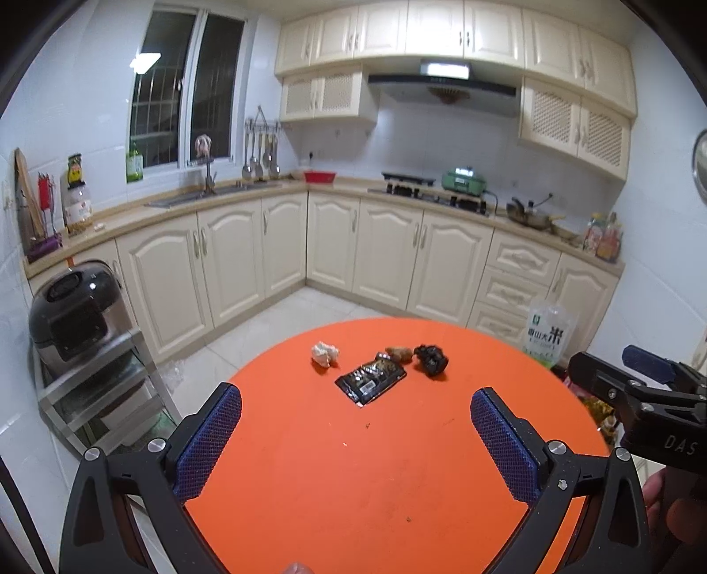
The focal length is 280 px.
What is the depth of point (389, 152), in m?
1.991
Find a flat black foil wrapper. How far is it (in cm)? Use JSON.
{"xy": [371, 381], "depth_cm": 38.1}
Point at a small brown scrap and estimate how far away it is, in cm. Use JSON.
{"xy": [399, 352], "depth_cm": 42.2}
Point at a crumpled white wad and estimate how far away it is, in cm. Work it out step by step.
Position in the image: (325, 353)
Opposite edges: (311, 351), (337, 359)
Size in the image = √((337 - 311)² + (359 - 351)²) = 27 px
Real size ≈ 4.1 cm
Distance from the camera = focal length · real size / size in the image = 280 · 4.1 / 27 = 42.5 cm
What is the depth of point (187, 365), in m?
1.323
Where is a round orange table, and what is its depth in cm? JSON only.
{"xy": [354, 486], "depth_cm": 24.5}
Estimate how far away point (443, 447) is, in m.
0.288
